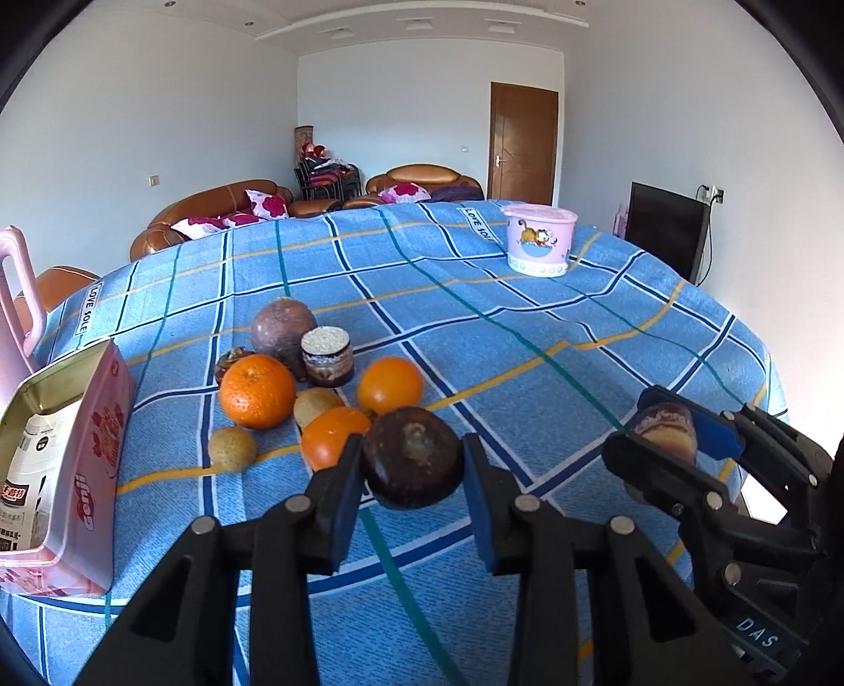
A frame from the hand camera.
> Determine the physical width of the dark round fruit seen at (411, 451). Tell me briefly.
3.4 centimeters
> Tell which is farther away: the dark round fruit seen at (411, 451) or the pink tin seen at (540, 232). Tell me briefly.
The pink tin is the more distant one.
